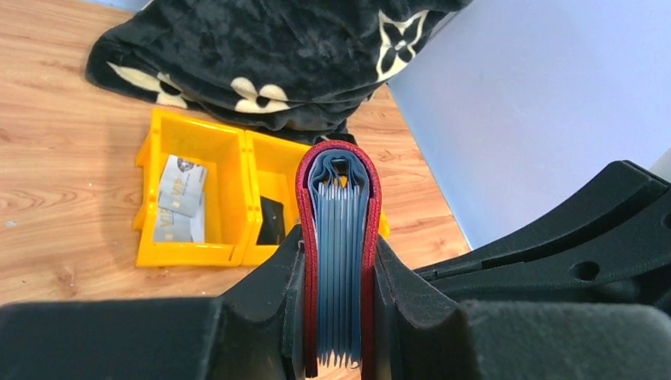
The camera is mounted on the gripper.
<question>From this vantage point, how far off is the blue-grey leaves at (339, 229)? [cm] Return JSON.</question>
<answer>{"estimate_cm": 10.9}</answer>
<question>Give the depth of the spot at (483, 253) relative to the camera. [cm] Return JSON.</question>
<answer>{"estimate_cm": 15.0}</answer>
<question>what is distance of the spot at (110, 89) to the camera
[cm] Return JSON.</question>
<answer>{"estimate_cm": 50.4}</answer>
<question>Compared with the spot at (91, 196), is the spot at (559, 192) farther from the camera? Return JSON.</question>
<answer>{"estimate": true}</answer>
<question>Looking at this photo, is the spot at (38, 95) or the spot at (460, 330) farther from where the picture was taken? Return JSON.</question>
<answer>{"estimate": "spot at (38, 95)"}</answer>
